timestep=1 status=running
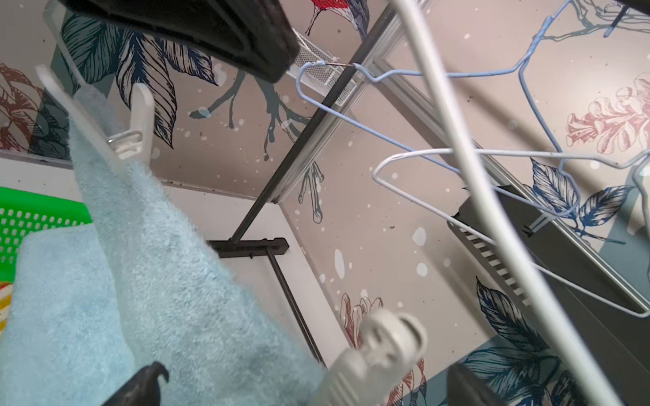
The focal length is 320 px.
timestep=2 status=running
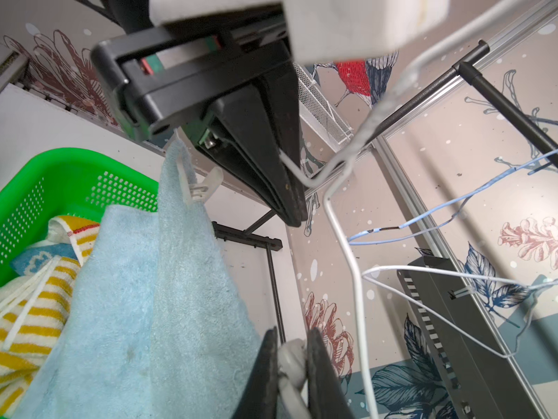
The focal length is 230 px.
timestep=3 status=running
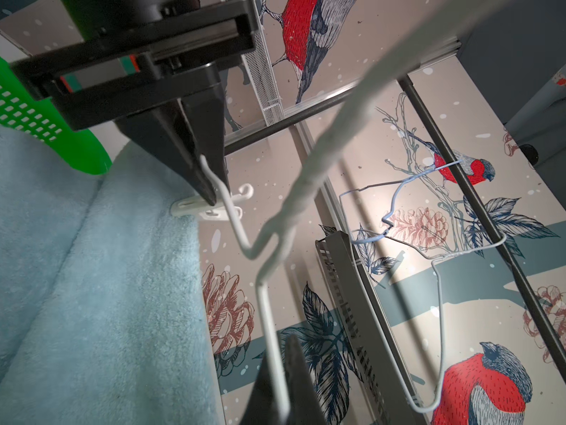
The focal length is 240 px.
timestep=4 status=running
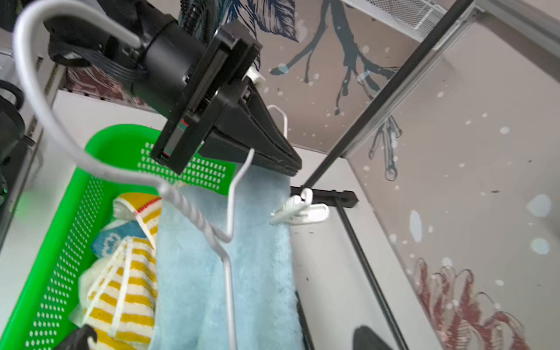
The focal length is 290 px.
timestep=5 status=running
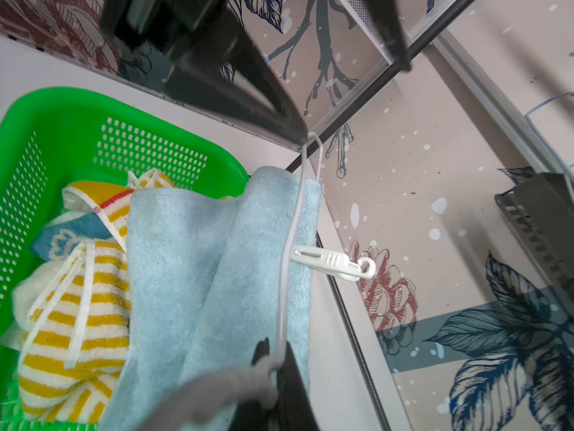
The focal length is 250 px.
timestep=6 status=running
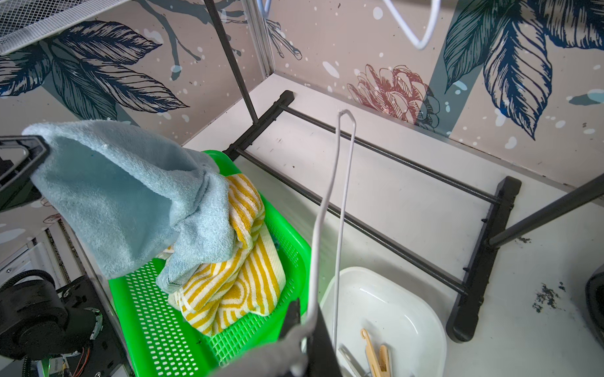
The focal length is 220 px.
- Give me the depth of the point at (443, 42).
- 0.442 m.
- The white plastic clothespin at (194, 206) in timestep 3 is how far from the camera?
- 0.186 m.
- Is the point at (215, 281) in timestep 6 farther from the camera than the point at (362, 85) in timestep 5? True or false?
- False.
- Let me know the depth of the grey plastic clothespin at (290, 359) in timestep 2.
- 0.084 m.
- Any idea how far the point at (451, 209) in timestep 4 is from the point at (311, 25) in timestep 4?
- 0.451 m.
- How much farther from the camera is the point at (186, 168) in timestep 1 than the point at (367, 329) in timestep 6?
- 0.358 m.
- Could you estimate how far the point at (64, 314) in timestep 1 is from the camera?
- 0.230 m.
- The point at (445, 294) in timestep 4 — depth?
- 0.658 m.
